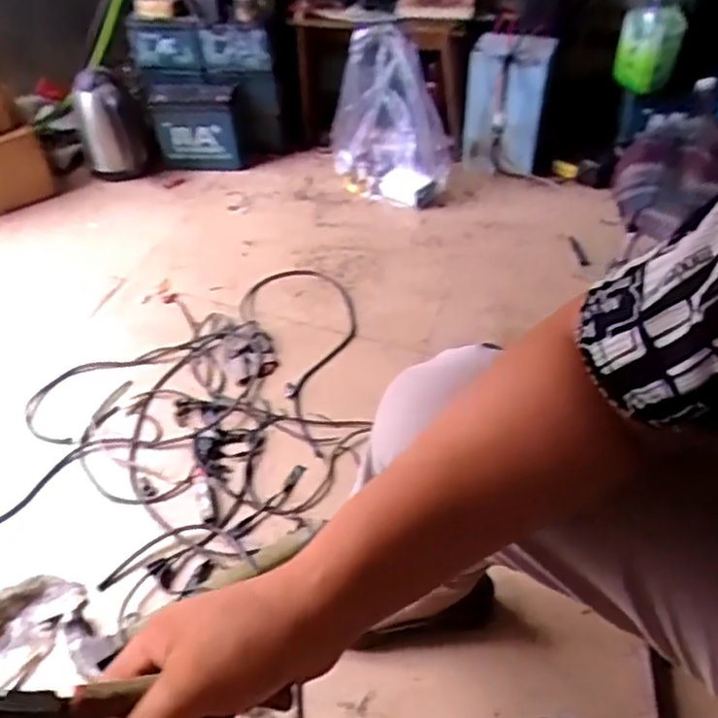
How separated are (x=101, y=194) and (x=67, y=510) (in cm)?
82.9

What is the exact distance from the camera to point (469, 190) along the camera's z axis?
1.518m

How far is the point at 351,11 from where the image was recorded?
1591 millimetres

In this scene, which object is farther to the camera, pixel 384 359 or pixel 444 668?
pixel 384 359

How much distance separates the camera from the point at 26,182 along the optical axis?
1.423 metres

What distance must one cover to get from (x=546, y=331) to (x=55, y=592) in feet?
2.495

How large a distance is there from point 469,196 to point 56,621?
115.5 cm

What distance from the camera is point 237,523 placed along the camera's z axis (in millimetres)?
928

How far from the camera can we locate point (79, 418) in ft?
3.429

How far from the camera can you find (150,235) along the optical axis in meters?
1.411

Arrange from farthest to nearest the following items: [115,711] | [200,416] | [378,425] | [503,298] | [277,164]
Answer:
[277,164]
[503,298]
[200,416]
[378,425]
[115,711]

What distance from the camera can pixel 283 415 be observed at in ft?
3.490

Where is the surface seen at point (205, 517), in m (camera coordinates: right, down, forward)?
(-0.212, 0.219, 0.924)

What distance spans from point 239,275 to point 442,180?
0.526m

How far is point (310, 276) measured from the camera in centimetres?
130.0

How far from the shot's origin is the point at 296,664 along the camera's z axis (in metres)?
0.311

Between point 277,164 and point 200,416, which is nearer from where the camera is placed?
point 200,416

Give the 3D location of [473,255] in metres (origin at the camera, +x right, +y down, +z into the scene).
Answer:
(0.236, -0.212, 1.373)

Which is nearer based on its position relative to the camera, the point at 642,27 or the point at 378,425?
the point at 378,425

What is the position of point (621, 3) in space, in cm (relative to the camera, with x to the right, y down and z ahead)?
(57.7, -78.2, 147.2)

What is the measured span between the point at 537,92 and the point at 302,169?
1.819ft

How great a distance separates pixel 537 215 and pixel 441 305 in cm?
40.3

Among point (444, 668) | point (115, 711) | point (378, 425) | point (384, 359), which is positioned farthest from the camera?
point (384, 359)
